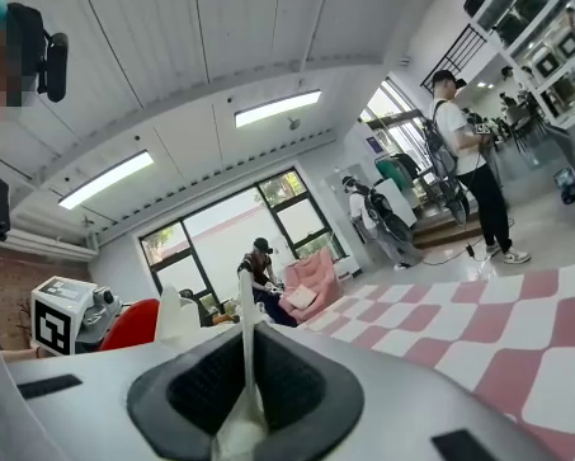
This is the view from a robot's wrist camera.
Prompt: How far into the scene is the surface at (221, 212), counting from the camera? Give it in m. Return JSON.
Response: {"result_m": 3.64}

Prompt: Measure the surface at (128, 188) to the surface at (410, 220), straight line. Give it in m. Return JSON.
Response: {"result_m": 4.92}

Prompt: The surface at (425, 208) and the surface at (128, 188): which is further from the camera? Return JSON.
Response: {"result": "surface at (425, 208)"}

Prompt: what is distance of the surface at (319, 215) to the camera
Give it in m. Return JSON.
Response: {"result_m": 4.08}

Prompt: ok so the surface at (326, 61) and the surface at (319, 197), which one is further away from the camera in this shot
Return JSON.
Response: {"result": "surface at (319, 197)"}

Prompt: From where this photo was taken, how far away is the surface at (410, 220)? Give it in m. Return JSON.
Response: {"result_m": 3.49}

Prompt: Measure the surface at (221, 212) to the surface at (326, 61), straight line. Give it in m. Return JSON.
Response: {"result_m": 3.10}

